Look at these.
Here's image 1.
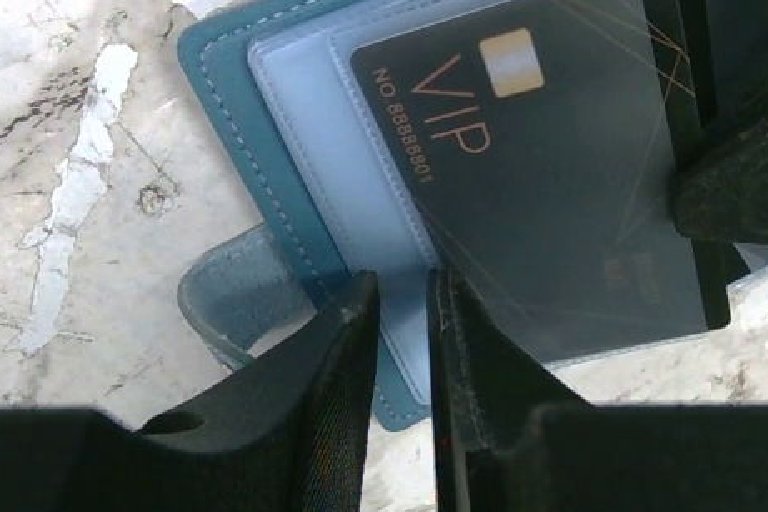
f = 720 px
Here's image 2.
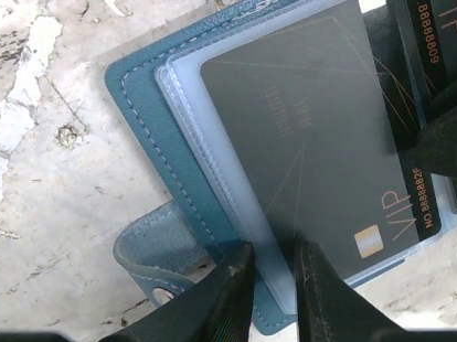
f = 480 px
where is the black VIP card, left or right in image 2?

Right.

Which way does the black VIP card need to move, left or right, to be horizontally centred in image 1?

Left.

